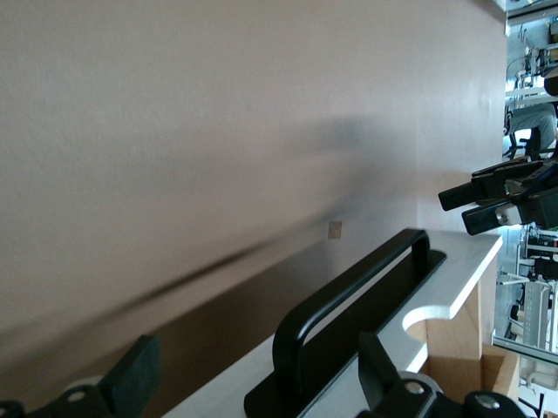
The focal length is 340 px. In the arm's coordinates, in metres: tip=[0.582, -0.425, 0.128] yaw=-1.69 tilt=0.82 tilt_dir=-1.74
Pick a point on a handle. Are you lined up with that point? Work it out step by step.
Handle: pixel (295, 326)
Going straight down, the gripper lands at: (260, 340)
Gap right in the picture ≈ 0.010 m
Gap up in the picture ≈ 0.007 m
Picture right, in the arm's axes = (cos(yaw), sin(yaw)) = (cos(-1.69), sin(-1.69)) = (-0.119, -0.993)
Picture up, in the arm's axes = (-sin(yaw), cos(yaw)) = (0.993, -0.119)
Move = gap right * picture right + gap up * picture up = 0.010 * (-0.119, -0.993) + 0.007 * (0.993, -0.119) = (0.006, -0.011) m
Goal = tip + move = (0.582, -0.425) + (0.006, -0.011) = (0.588, -0.436) m
Distance to move = sqrt(0.006^2 + (-0.011)^2) = 0.013 m
Lined up (within 0.02 m)? 0.013 < 0.02, so yes
